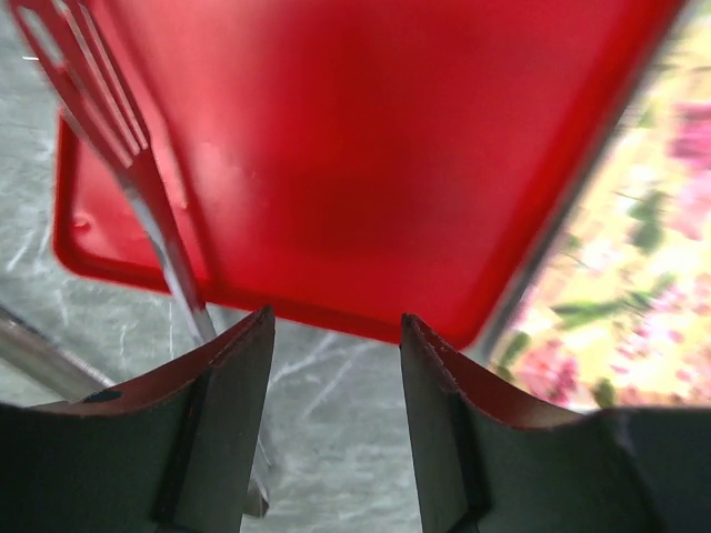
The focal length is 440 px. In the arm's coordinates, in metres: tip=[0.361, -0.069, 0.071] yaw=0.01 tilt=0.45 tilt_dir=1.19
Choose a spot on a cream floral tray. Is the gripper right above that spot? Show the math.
Cream floral tray: at (611, 327)
Going straight down, the gripper lands at: (319, 250)
Gap right in the image ≈ 0.166 m
Gap up in the image ≈ -0.058 m
Image right, in the arm's axes = (cos(yaw), sin(yaw)) = (cos(0.01), sin(0.01)) = (1.000, 0.010)
Image up, in the arm's axes = (-sin(yaw), cos(yaw)) = (-0.010, 1.000)
Move = gap right * image right + gap up * image up = 0.166 * (1.000, 0.010) + (-0.058) * (-0.010, 1.000) = (0.167, -0.056) m
New position = tip + move = (0.361, -0.069) + (0.167, -0.056) = (0.528, -0.125) m
Distance to move = sqrt(0.167^2 + (-0.056)^2) = 0.176 m
Lined up (within 0.02 m)? 0.176 >= 0.02, so no
